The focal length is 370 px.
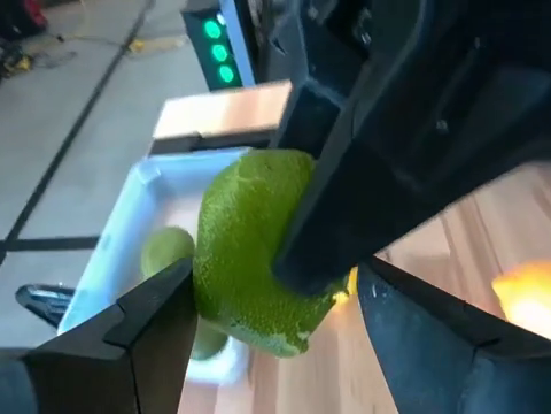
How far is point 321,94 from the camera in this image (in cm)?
12.2

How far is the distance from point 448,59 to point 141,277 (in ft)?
1.048

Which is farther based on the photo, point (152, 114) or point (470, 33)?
point (152, 114)

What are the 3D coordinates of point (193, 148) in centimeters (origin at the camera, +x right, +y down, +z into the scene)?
(-9.4, -6.6, 42.2)

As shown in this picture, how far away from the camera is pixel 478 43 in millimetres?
72

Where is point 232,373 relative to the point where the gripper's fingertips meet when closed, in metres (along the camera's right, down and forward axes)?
(-0.033, 0.097, 0.149)

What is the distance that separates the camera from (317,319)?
99mm

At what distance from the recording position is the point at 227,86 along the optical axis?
195.9cm

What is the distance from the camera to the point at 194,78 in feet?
7.431

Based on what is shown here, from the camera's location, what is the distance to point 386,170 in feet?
0.253

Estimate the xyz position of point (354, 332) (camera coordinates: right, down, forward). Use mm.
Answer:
(57, 92, 274)

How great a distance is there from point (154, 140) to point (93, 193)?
1.524 m

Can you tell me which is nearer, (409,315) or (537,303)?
(409,315)

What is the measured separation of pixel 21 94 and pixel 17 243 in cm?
159.6

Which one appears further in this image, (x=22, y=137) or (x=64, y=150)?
(x=22, y=137)

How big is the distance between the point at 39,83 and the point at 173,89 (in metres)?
1.289

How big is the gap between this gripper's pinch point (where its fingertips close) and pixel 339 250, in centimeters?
2.9

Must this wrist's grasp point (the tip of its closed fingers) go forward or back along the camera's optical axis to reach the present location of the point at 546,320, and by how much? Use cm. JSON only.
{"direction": "forward", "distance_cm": 11.4}

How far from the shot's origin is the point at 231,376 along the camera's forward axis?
260 mm

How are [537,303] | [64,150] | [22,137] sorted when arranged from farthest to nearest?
[22,137], [64,150], [537,303]

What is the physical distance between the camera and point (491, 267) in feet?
0.939

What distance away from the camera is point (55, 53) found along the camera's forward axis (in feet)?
9.864

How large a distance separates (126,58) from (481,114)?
3020 millimetres

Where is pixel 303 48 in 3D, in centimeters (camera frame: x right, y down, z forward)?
(0.9, -5.0, 11.9)

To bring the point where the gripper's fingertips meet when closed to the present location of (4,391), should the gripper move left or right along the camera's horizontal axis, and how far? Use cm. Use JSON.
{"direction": "left", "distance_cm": 2.9}

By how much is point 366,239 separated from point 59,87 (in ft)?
10.189

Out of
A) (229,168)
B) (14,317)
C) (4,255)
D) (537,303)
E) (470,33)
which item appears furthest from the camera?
(4,255)
